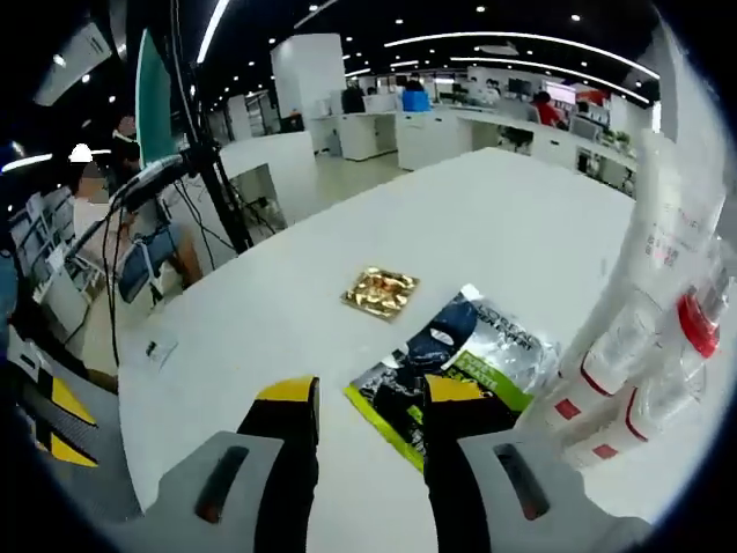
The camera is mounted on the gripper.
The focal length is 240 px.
Measured in 3D, the distance from the small gold packet located at (381, 290) to the surface at (397, 218) is 16.0 cm.
The z-distance from the camera to the surface at (517, 406) is 13.9 cm.
Of the pair the surface at (464, 296) and the surface at (397, 218), the one farther out is the surface at (397, 218).
The green-and-black sachet located at (461, 363) appears at a camera distance of 17.8 cm.
From the look of it, the small gold packet located at (381, 290) is 25.6 cm from the camera.
